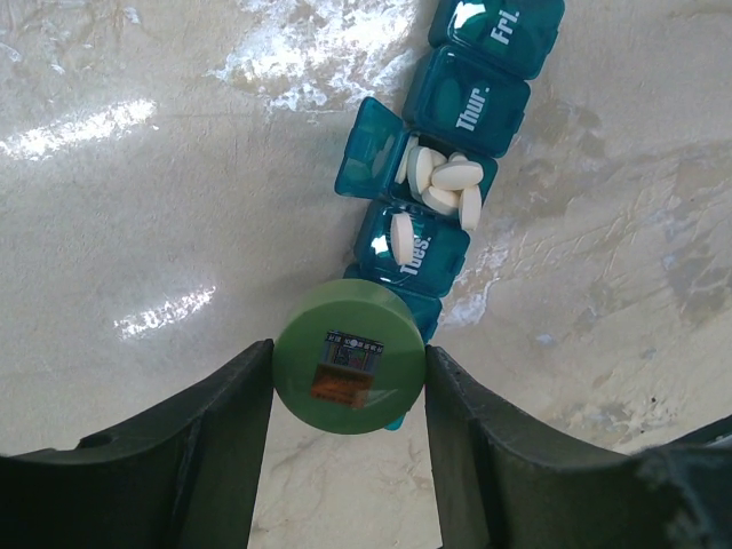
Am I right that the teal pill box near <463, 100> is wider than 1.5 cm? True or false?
True.
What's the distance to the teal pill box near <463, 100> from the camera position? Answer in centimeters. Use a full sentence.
The distance between the lens and the teal pill box near <463, 100> is 15.5 cm.
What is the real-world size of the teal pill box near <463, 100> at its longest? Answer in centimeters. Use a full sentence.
The longest measurement of the teal pill box near <463, 100> is around 4.2 cm.
